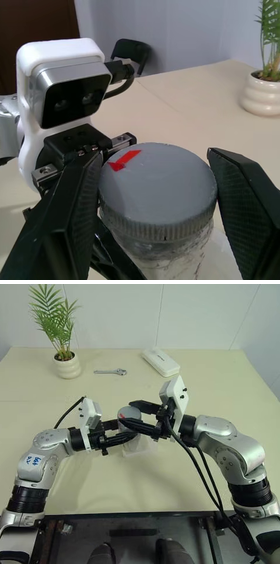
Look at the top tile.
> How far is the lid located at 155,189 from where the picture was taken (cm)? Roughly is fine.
9 cm
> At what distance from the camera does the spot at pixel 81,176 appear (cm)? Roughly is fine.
7 cm
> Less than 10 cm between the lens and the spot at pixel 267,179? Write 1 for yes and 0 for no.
1
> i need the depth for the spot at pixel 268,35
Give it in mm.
461 mm
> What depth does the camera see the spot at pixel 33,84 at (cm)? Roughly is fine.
12 cm
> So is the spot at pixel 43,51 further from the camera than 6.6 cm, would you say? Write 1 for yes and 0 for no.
1
